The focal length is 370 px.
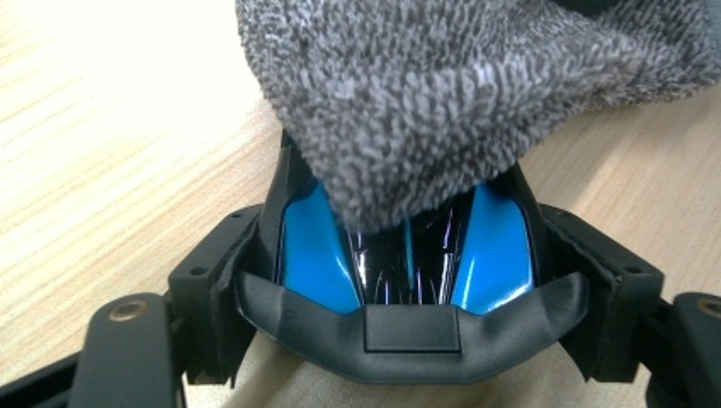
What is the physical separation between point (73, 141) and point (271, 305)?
0.379ft

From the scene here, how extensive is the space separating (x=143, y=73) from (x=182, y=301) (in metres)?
0.124

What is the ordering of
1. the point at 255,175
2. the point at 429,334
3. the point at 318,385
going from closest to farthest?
the point at 429,334, the point at 318,385, the point at 255,175

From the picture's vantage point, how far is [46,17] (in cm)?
16.6

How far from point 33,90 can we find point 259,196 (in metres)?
0.107

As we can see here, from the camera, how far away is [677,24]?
0.340ft

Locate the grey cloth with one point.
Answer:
(442, 102)

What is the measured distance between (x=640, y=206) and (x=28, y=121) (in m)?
0.215

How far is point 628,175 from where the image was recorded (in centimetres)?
12.3

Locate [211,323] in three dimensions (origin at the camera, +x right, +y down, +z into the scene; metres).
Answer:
(-0.025, 0.021, 0.062)

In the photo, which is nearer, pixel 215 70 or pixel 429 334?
pixel 429 334

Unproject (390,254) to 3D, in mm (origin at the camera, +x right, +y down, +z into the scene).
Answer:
(6, 10, 74)

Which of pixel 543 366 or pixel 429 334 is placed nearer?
pixel 429 334

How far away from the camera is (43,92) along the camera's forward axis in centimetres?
14.2

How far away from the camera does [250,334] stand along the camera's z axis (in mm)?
77

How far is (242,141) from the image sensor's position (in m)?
0.130

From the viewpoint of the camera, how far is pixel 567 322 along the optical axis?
0.060m

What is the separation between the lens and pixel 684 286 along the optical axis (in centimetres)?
10.4
